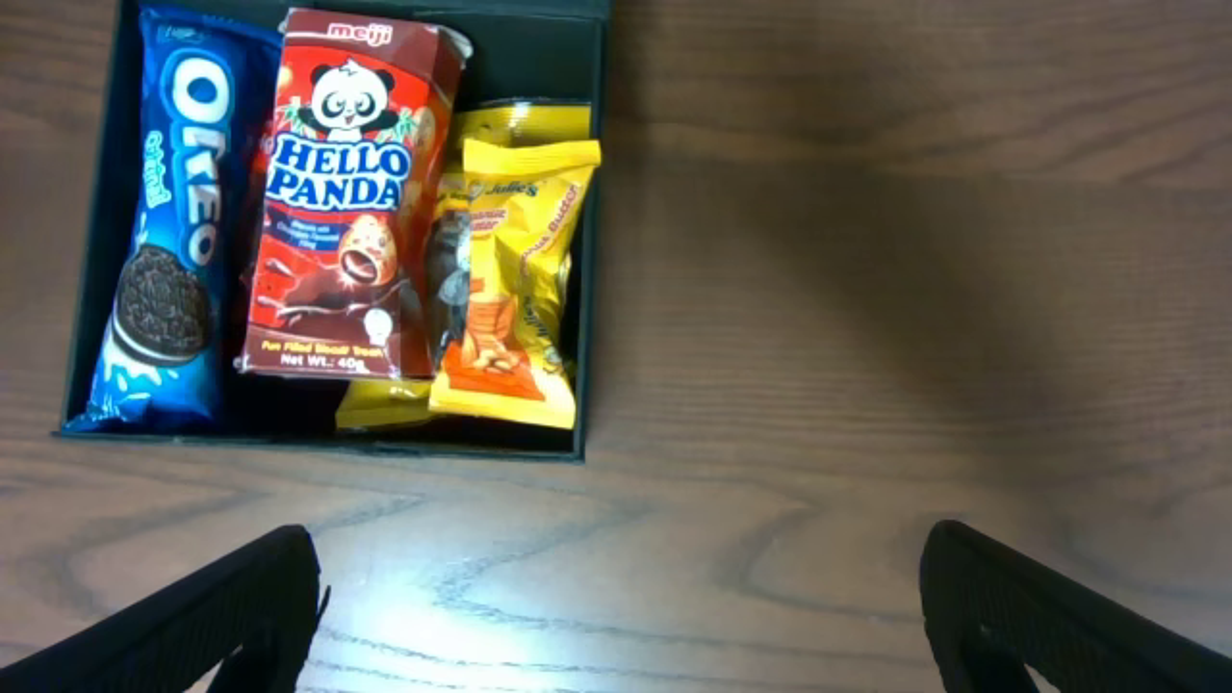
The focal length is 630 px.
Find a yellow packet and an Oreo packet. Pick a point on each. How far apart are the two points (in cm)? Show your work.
Yellow packet: at (503, 382), depth ~ 24.1 cm
Oreo packet: at (212, 56), depth ~ 24.9 cm
Difference across the image ~ 17.6 cm
Depth difference = 24.9 - 24.1 = 0.8 cm
Distance = sqrt(difference across the image**2 + depth difference**2) = sqrt(17.6**2 + 0.8**2) = 17.6 cm
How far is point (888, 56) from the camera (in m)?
0.343
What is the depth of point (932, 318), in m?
0.331
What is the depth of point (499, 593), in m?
0.309
